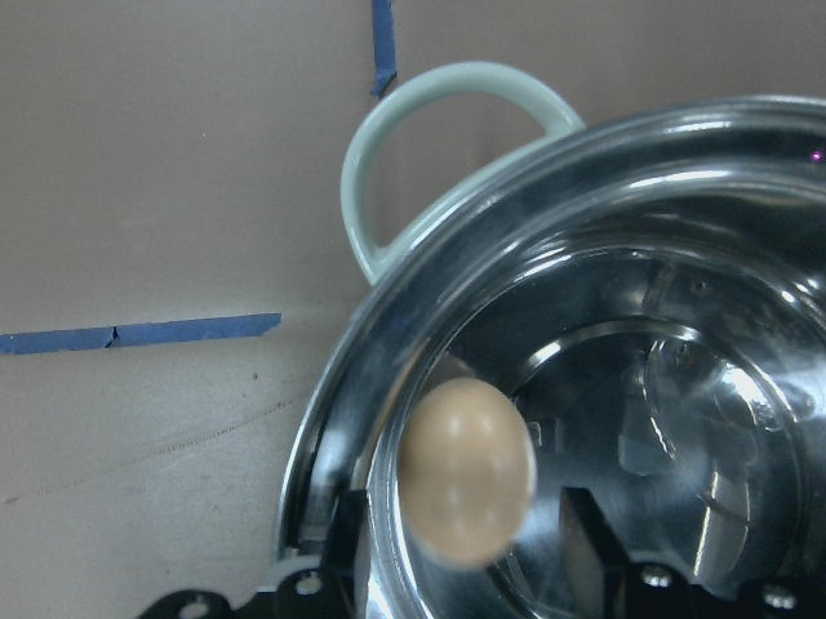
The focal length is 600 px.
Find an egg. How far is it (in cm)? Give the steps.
Location: (466, 463)
Edge pixels: (466, 378), (466, 568)
Apparent size = 568 - 378 = 190 px
Real size ≈ 6.3 cm
Depth = focal length * real size / apparent size = 600 * 6.3 / 190 = 19.9 cm
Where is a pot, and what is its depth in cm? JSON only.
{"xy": [624, 274], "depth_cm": 22.3}
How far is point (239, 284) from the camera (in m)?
0.28
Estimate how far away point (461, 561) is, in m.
0.20
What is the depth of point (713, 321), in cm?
22.9
